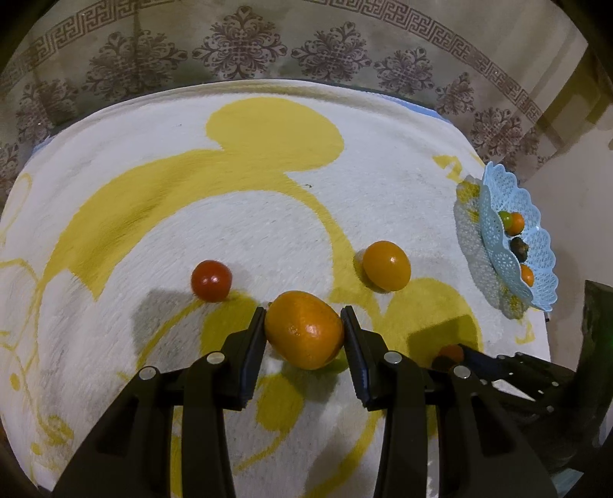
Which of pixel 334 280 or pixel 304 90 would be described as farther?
pixel 304 90

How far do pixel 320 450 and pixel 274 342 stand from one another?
110mm

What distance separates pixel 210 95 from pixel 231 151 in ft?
0.40

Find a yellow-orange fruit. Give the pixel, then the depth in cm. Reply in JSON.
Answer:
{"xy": [387, 265], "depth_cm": 16.6}

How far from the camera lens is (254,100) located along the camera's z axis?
0.25 metres

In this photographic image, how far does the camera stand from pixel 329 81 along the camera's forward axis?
336 mm

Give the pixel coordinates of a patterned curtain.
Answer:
(245, 46)

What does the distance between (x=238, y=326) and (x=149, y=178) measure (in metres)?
0.15

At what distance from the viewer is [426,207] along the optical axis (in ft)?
0.77

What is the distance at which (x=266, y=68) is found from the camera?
29.1cm

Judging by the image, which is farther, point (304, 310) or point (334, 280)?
point (334, 280)

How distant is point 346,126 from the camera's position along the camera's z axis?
10.29 inches

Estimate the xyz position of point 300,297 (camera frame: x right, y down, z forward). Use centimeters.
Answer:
(-0.2, 2.0, 10.6)

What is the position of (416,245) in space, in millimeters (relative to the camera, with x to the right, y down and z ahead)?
(110, -7, 213)

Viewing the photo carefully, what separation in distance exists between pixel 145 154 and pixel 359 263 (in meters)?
0.23

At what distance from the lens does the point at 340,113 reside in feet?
0.89

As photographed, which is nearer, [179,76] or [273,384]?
[273,384]

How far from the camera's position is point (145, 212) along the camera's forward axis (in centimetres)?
16.0

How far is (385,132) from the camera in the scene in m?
0.27

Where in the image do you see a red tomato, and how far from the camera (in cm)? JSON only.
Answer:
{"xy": [212, 280], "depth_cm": 14.1}
